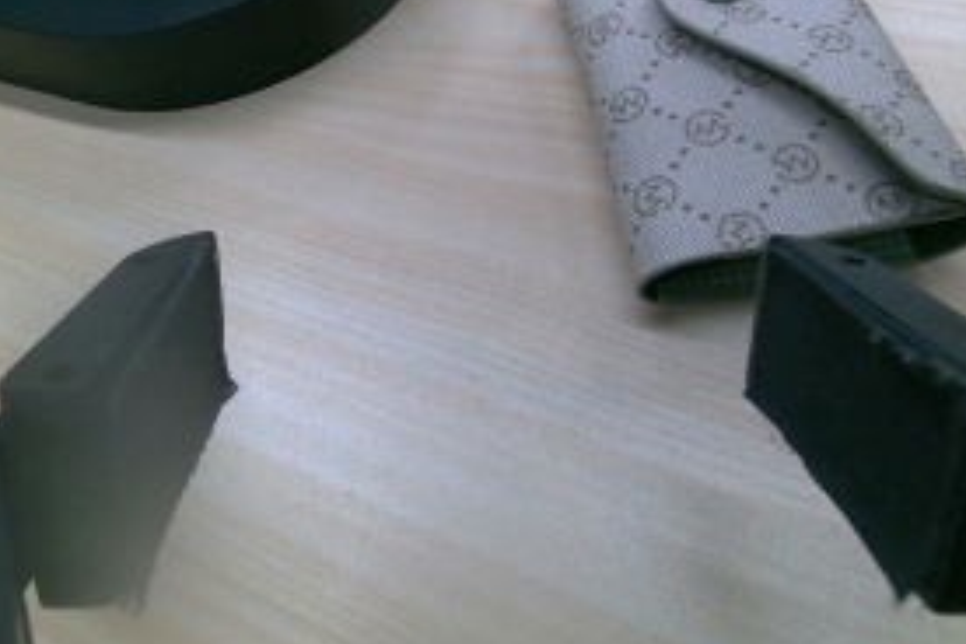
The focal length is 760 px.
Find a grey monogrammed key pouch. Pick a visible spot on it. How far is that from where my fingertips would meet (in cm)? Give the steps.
Where the fingertips would meet: at (478, 274), depth: about 11.2 cm
Grey monogrammed key pouch: at (771, 131), depth: about 15.1 cm
Forward = object depth - fingertip depth = 15.1 - 11.2 = 3.9 cm
Right of the fingertips: about 6.2 cm
Down from the fingertips: about -2.6 cm
Distance = sqrt(forward^2 + right^2 + down^2) = sqrt(3.9^2 + 6.2^2 + (-2.6)^2) = 7.8 cm
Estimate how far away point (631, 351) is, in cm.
15.4
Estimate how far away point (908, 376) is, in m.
0.068
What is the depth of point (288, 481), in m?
0.152
